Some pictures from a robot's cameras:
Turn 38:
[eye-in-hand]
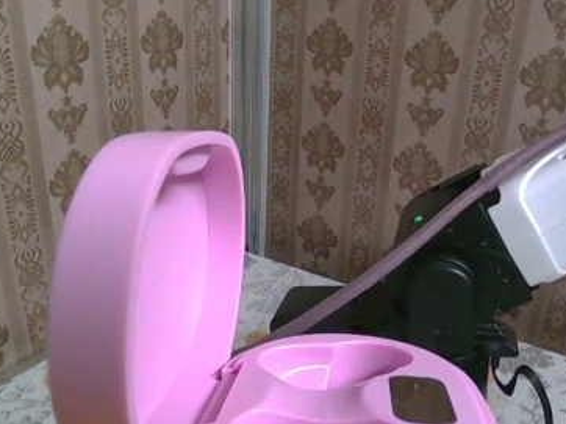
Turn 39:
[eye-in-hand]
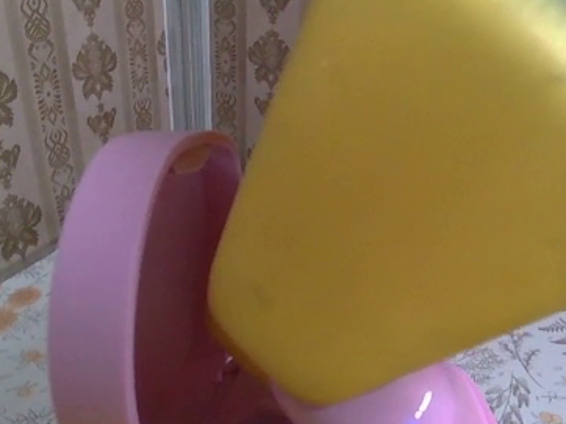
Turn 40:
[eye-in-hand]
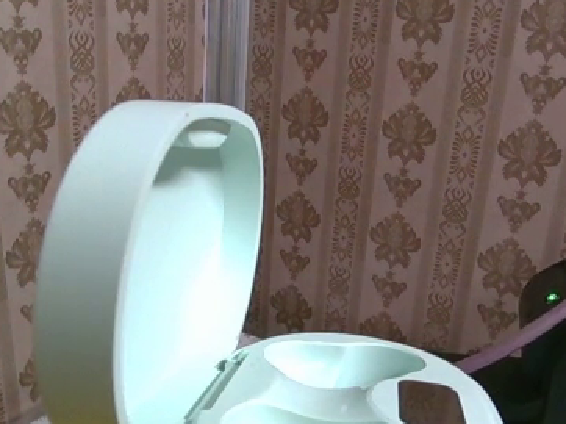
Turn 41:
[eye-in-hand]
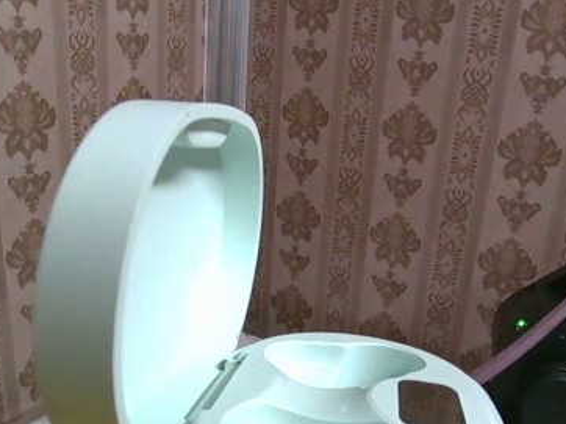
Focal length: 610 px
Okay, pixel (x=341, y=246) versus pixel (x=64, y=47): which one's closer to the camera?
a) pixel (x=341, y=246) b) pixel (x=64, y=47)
b) pixel (x=64, y=47)
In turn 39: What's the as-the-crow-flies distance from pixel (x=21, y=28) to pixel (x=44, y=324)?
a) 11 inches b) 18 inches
a) 11 inches
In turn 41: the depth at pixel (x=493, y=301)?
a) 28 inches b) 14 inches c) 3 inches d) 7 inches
a) 28 inches
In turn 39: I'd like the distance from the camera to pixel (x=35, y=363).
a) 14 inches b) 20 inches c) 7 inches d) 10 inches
b) 20 inches
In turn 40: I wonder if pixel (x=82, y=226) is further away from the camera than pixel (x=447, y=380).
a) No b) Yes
a) No
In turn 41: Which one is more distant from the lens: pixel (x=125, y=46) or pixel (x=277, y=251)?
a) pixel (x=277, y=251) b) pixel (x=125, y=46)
a) pixel (x=277, y=251)
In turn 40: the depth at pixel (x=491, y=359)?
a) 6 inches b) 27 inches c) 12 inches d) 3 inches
c) 12 inches
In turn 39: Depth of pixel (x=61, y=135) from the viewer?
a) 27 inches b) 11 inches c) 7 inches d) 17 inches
a) 27 inches
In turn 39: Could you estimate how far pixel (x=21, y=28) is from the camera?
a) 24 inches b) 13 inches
a) 24 inches
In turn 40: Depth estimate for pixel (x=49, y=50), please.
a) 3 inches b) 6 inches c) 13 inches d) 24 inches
d) 24 inches
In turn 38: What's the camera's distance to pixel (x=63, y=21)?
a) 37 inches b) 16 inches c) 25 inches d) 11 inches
c) 25 inches
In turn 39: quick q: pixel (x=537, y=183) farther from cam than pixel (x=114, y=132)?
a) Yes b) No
b) No
